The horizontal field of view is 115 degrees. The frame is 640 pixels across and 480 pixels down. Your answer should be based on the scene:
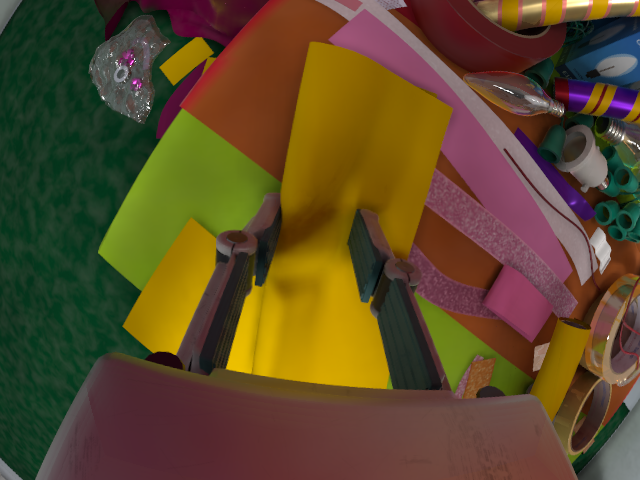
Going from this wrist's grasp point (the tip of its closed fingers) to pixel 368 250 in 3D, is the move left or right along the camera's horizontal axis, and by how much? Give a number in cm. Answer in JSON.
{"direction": "right", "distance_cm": 2.4}

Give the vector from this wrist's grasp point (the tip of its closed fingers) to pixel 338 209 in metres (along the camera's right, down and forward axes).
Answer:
(0.012, -0.015, 0.014)

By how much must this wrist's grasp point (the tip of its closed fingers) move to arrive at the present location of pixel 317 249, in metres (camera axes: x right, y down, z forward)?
(0.000, 0.009, 0.008)

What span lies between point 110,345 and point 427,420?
85.5 cm

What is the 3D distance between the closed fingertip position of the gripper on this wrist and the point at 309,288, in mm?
35

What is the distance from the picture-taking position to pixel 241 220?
0.642 feet

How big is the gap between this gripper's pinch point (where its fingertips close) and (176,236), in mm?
95

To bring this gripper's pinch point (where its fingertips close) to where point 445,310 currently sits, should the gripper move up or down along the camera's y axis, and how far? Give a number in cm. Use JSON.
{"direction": "down", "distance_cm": 5.3}

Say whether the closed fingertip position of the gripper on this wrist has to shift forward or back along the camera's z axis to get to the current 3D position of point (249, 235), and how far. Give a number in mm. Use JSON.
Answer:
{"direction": "back", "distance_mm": 44}

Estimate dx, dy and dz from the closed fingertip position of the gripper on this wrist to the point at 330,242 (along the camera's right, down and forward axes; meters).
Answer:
(0.008, 0.005, 0.015)

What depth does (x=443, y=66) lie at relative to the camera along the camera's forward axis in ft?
0.60

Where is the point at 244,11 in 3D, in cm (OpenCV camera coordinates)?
(-14.3, -43.3, 48.3)

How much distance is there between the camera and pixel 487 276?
20.6 centimetres

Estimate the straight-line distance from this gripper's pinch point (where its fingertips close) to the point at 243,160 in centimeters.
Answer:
6.8

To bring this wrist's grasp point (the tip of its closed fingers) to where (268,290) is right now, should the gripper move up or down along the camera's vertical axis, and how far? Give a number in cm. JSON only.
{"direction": "down", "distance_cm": 3.0}

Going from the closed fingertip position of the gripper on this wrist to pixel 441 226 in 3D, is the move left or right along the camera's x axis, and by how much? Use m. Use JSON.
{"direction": "right", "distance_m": 0.081}

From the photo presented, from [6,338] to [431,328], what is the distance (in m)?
1.23

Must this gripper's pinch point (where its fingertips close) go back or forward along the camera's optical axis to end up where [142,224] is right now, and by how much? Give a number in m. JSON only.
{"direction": "forward", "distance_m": 0.020}

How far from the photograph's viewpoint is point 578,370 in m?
0.23

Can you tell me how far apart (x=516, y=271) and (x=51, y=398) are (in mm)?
1225
